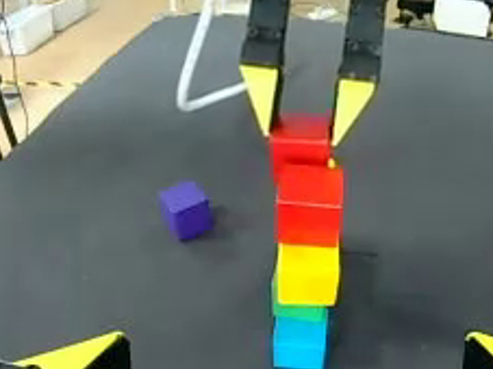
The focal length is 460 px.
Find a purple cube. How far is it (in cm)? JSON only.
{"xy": [185, 207], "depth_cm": 33.4}
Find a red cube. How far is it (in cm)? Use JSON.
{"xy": [311, 189], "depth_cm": 21.9}
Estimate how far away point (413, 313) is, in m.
0.300
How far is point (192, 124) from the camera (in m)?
0.474
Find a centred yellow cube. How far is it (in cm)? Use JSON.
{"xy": [307, 270], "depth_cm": 22.6}
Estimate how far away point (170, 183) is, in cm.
39.9
